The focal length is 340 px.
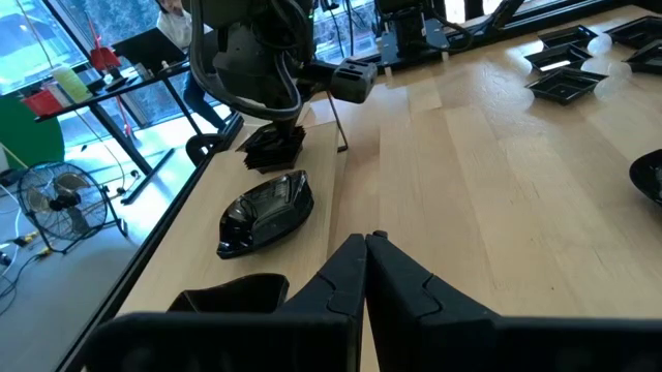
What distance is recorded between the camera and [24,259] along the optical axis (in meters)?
2.23

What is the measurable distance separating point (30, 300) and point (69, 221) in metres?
0.49

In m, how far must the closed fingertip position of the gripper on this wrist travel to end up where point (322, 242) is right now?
0.19

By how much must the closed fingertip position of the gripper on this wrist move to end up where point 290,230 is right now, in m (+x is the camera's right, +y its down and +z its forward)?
(-0.048, 0.017, 0.182)

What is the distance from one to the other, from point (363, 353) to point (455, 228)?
14.1 cm

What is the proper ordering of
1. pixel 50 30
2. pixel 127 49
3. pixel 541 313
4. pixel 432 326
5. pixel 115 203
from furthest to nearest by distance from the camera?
pixel 50 30
pixel 115 203
pixel 127 49
pixel 541 313
pixel 432 326

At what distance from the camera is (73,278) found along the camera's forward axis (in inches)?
73.65

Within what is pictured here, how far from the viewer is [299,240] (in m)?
0.31

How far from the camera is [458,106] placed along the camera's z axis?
47.9cm

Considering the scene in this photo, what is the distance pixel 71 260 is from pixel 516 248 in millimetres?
2512

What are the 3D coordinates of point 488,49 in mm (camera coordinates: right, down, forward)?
(280, -254, 601)

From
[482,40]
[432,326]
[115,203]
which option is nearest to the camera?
[432,326]

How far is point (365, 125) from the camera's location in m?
0.53

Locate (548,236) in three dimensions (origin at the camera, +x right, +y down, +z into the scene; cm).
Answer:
(17.8, 3.9, 27.6)

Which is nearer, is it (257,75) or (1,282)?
(257,75)

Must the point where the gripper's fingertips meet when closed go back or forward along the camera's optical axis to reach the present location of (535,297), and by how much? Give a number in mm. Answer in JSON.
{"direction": "forward", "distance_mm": 132}

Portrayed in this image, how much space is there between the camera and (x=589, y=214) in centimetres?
27.9

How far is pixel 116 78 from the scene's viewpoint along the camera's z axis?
2100 mm

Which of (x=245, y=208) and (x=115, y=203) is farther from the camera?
(x=115, y=203)

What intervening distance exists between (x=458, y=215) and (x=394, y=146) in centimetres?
15.8

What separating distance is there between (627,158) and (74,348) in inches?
21.78

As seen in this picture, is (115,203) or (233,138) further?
(115,203)

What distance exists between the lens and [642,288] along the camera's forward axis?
0.733 feet

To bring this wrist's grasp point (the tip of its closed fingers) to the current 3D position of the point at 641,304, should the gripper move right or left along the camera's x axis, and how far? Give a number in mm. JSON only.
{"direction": "right", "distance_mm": 191}

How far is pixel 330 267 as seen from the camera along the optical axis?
0.08m

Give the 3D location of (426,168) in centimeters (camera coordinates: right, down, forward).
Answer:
(10.9, -2.4, 39.5)

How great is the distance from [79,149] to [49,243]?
1.34 meters
